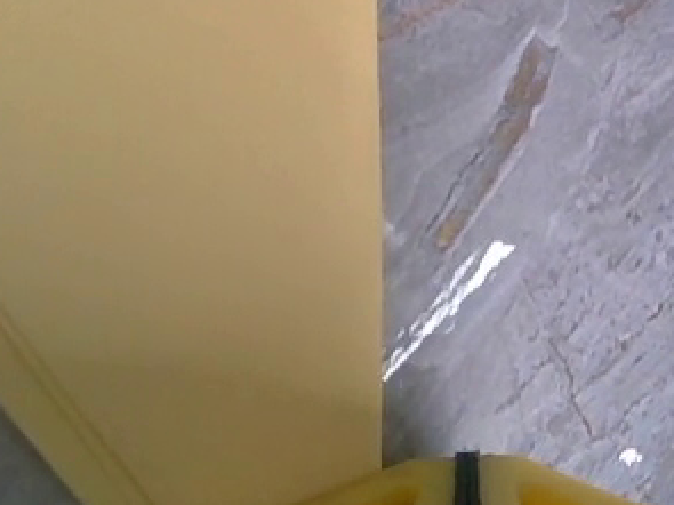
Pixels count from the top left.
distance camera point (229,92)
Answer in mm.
67
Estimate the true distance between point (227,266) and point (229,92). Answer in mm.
13
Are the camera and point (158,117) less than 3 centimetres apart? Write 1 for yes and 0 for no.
0
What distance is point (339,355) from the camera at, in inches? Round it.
3
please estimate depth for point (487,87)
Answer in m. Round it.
0.09
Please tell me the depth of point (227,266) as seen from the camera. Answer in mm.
71
